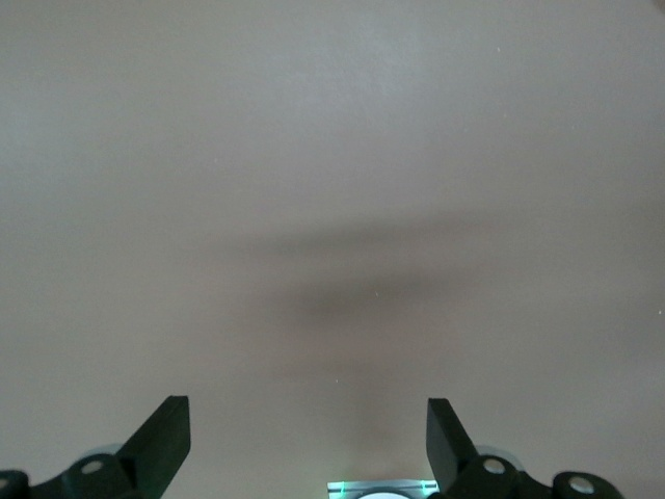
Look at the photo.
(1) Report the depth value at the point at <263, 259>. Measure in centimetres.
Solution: ~55.7 cm
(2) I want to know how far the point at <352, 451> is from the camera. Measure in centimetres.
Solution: ~63.9 cm
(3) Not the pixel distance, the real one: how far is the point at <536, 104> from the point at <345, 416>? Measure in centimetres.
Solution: ~50.6 cm
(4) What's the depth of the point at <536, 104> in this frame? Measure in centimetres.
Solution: ~48.0 cm
